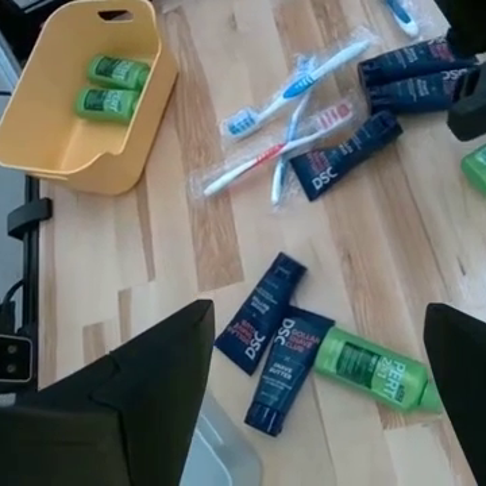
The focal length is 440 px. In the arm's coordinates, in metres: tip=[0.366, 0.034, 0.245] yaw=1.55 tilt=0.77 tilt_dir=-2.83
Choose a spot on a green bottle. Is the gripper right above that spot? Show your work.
Green bottle: at (384, 373)
Where the gripper would land: (389, 380)
Gap right in the picture: about -0.003 m
Gap up in the picture: about 0.005 m
Picture right, in the arm's axes = (cos(yaw), sin(yaw)) = (cos(1.55), sin(1.55)) = (0.021, 1.000)
Picture up, in the arm's axes = (-sin(yaw), cos(yaw)) = (-1.000, 0.021)
Move = gap right * picture right + gap up * picture up = -0.003 * (0.021, 1.000) + 0.005 * (-1.000, 0.021) = (-0.005, -0.003) m
Target = tip + move = (0.366, 0.034) + (-0.005, -0.003) = (0.361, 0.031) m
Distance to move = sqrt((-0.005)^2 + (-0.003)^2) = 0.006 m
Lined up (within 0.02 m)? 0.006 < 0.02, so yes
